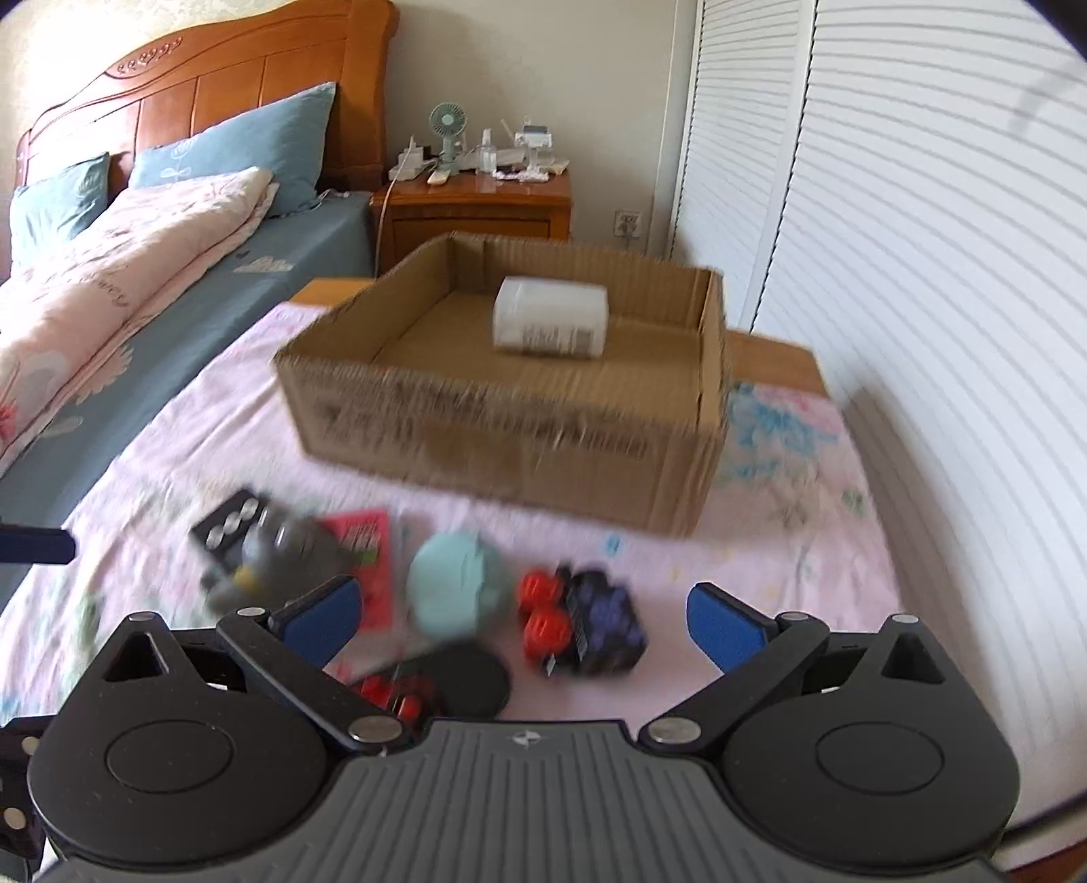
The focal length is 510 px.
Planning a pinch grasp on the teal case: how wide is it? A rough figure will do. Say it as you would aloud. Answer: fifty-four millimetres
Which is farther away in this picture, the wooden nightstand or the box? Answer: the wooden nightstand
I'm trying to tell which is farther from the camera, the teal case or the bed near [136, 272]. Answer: the bed
